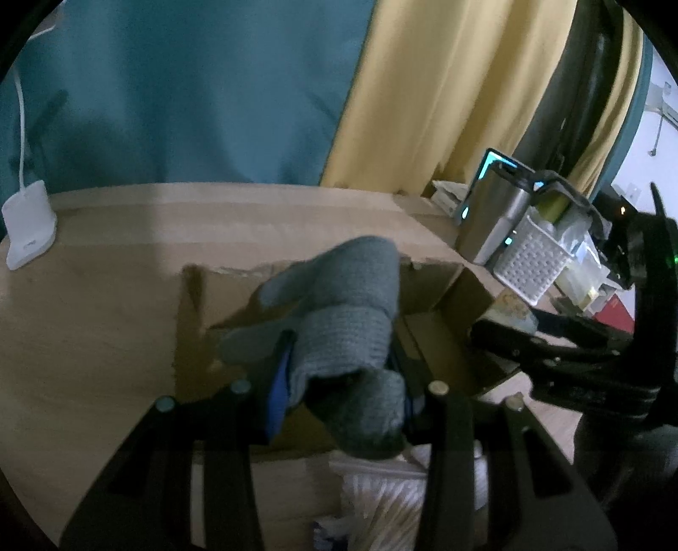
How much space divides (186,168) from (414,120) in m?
0.390

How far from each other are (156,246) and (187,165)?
174mm

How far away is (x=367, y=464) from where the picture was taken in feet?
0.433

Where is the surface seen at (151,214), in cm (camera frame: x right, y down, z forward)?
(-25.7, -8.3, 28.5)

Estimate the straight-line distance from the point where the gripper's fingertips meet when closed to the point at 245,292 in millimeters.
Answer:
87

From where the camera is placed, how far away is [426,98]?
1.115ft

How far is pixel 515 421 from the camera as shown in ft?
0.184

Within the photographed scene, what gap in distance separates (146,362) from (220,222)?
8.11 inches

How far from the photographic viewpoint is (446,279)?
24.7 centimetres

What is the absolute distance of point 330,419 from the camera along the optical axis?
0.086m

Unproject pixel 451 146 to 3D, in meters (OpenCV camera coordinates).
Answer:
(0.263, -0.293, 0.505)

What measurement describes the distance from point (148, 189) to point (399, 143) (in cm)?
43.8

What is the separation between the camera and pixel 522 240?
12.57 inches

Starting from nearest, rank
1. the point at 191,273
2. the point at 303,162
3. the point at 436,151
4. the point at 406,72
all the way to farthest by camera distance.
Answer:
the point at 191,273 < the point at 406,72 < the point at 303,162 < the point at 436,151

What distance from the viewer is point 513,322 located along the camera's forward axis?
0.489ft

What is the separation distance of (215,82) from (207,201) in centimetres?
18.0

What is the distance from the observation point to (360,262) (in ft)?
0.440

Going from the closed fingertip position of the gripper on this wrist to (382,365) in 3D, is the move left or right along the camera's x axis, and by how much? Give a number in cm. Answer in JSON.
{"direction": "right", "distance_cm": 1.8}

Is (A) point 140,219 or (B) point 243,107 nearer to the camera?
(A) point 140,219

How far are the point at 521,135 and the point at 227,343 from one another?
2.187ft

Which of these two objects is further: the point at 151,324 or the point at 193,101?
the point at 193,101

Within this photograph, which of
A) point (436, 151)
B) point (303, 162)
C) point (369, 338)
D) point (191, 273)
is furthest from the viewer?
point (436, 151)

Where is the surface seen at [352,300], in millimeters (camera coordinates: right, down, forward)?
(7, 12, 117)

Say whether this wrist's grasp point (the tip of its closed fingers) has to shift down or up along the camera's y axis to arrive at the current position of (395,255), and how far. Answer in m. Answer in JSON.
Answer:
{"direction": "up", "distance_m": 0.045}

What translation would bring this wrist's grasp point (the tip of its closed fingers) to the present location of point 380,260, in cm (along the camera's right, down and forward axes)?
(2.3, -4.2, 0.6)

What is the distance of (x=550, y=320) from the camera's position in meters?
0.160
